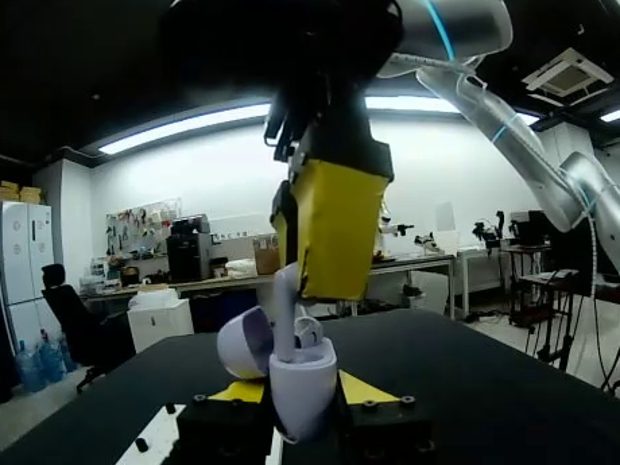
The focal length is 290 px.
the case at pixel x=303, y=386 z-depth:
3.1 in.
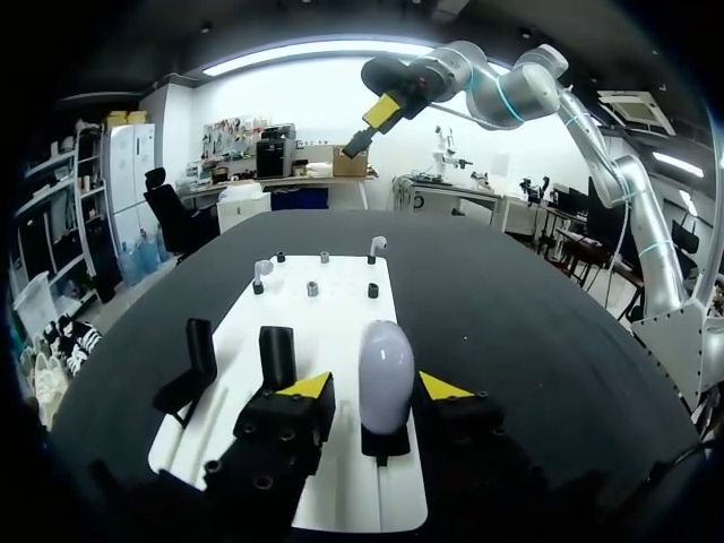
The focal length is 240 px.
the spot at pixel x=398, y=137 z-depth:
101.0 in.
